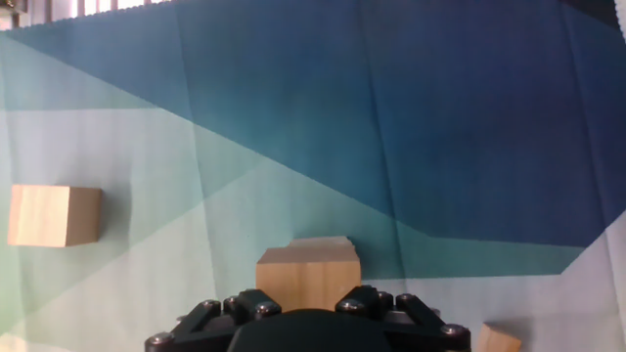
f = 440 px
- 3D dist the surface at 503,240 to the surface at 159,103: 40.6 centimetres.
- the surface at 201,240 camera depth: 48.7 centimetres.
- viewer distance to the surface at 589,305: 46.3 centimetres.
- d(the surface at 386,144, the surface at 201,240): 22.9 centimetres.
- the surface at 386,144 camera depth: 48.6 centimetres.
